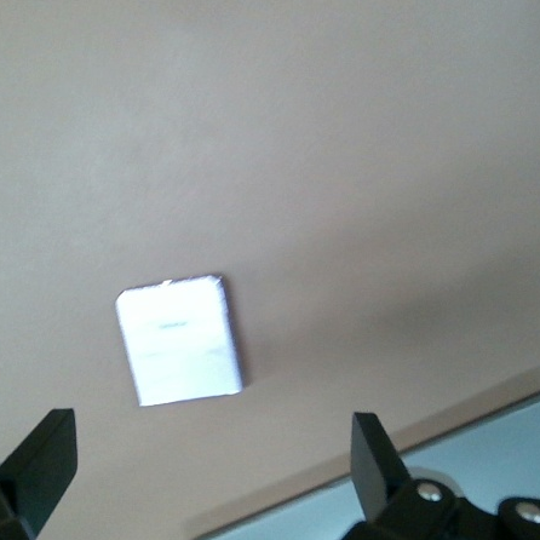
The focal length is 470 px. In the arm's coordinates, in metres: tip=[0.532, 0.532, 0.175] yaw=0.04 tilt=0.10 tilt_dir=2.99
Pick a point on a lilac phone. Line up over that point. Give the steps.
Lilac phone: pixel (179, 340)
Going straight down, the gripper lands at: (254, 313)
Offset right in the image ≈ -0.053 m
Offset up in the image ≈ -0.019 m
Image right, in the arm's axes = (cos(yaw), sin(yaw)) = (cos(0.04), sin(0.04)) = (0.999, 0.040)
Image up, in the arm's axes = (-sin(yaw), cos(yaw)) = (-0.040, 0.999)
Move = offset right * image right + offset up * image up = -0.053 * (0.999, 0.040) + (-0.019) * (-0.040, 0.999) = (-0.052, -0.021) m
Target = tip + move = (0.532, 0.532) + (-0.052, -0.021) = (0.480, 0.511) m
Distance to move = sqrt((-0.052)^2 + (-0.021)^2) = 0.056 m
Lined up before moving (within 0.02 m)? 0.056 >= 0.02, so no
